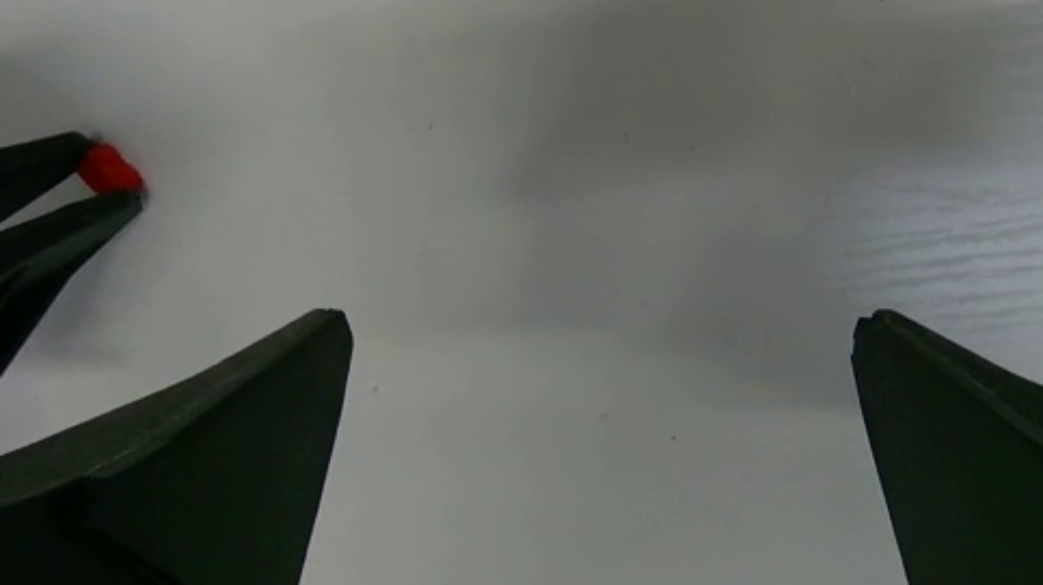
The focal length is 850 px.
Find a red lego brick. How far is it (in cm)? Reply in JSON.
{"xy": [109, 167], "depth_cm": 24.7}
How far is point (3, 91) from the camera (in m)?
0.254
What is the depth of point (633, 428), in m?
0.235
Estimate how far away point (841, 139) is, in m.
0.189
